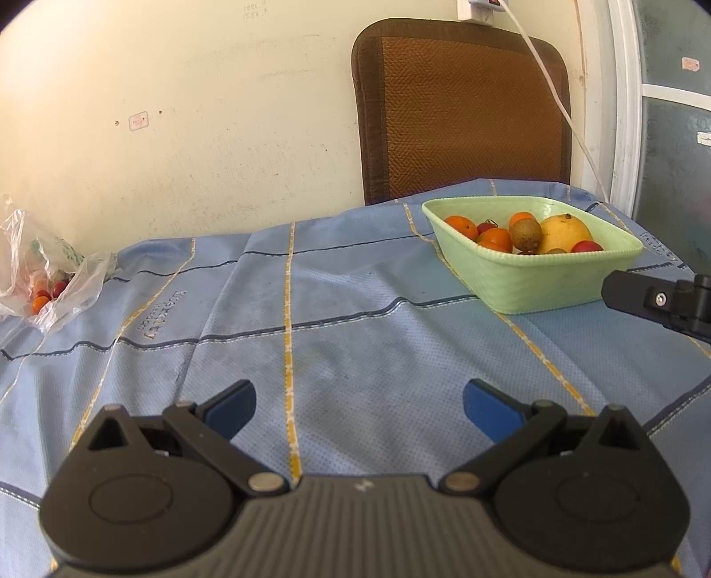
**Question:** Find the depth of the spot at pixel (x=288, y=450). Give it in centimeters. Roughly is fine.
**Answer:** That's 15 centimeters.

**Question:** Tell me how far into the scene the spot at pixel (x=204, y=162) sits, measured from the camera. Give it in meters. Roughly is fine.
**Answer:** About 0.40 meters.

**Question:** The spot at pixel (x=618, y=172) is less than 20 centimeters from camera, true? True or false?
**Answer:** False

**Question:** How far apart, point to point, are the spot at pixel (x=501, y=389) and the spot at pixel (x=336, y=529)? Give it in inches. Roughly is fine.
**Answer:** Looks like 6 inches.

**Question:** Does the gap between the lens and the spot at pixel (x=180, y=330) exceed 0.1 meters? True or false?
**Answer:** True

